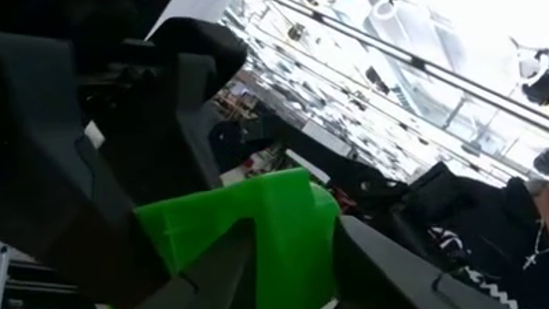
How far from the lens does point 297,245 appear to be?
9.9cm

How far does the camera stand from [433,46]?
14.327 feet

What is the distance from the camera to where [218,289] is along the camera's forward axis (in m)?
0.069

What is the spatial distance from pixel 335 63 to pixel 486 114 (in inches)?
62.61

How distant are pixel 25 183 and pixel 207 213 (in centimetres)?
4.1

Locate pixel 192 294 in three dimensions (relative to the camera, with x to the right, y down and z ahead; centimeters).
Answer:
(-1.2, 2.1, 6.7)

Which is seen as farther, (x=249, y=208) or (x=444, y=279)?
(x=249, y=208)

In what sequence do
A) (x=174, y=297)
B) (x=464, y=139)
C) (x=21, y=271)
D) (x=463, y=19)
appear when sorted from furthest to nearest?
(x=464, y=139)
(x=463, y=19)
(x=21, y=271)
(x=174, y=297)

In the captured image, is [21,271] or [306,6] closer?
[21,271]

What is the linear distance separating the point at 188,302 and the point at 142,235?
0.148ft

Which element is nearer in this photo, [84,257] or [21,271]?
[84,257]

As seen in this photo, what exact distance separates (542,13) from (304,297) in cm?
386.4

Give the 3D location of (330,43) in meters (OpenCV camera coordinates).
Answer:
(0.595, -1.202, 4.842)

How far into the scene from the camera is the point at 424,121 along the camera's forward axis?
462.2 cm

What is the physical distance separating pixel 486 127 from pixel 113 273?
4.809 m

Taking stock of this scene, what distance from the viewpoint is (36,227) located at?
0.100m

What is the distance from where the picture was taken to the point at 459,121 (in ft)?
14.689

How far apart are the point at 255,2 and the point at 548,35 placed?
2933 millimetres

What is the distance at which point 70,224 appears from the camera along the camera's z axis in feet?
0.323

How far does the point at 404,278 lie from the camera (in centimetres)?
7.3

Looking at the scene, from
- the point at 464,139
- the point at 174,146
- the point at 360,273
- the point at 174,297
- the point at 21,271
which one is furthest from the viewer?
the point at 464,139

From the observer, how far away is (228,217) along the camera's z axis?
0.335 feet

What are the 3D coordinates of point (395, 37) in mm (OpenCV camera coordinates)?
(1253, -1209, 4657)
